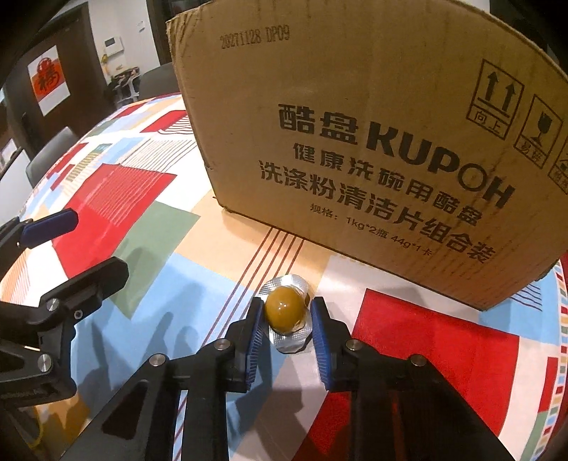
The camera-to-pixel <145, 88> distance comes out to 562 millimeters.
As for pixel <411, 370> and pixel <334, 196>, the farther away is pixel <334, 196>.
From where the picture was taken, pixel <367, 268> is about 139 millimeters away.
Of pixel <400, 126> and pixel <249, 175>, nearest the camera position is pixel <400, 126>.
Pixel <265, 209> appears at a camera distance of 144 millimeters.
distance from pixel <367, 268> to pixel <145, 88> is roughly 982 millimeters
